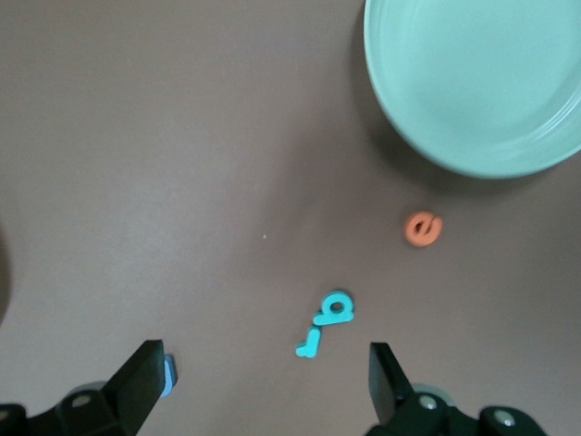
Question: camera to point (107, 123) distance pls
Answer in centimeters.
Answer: 26.5 cm

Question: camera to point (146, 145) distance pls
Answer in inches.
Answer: 10.5 in

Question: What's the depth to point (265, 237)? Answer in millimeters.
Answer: 280 mm

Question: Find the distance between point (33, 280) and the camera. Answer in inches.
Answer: 11.1 in

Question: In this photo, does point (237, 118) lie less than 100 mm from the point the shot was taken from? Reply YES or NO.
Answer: NO

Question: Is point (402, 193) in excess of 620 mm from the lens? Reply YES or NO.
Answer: NO

